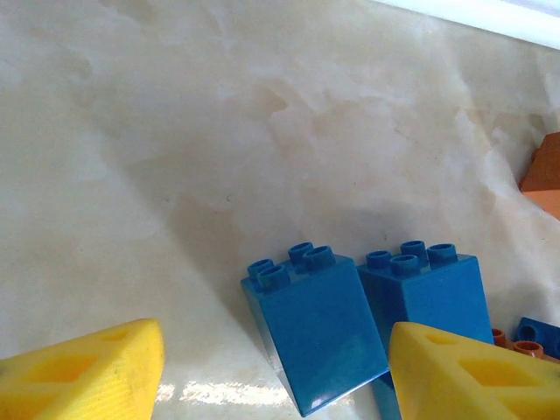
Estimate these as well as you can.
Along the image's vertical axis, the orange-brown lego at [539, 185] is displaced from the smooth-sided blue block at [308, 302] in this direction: up.
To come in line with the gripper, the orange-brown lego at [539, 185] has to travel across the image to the left.
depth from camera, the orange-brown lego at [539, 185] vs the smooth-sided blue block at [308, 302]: farther
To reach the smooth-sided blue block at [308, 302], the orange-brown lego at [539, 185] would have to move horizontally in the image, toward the left.
